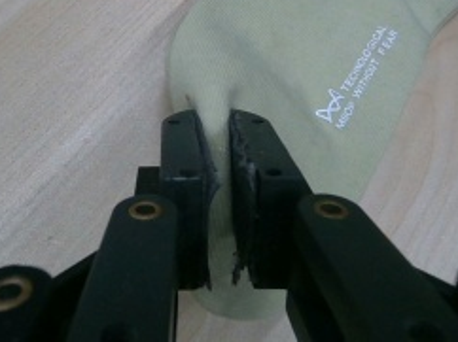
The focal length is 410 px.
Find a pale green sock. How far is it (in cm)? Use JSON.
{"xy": [309, 27], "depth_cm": 14.7}
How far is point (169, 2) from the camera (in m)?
0.152
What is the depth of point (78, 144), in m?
0.130
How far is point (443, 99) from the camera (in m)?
0.150
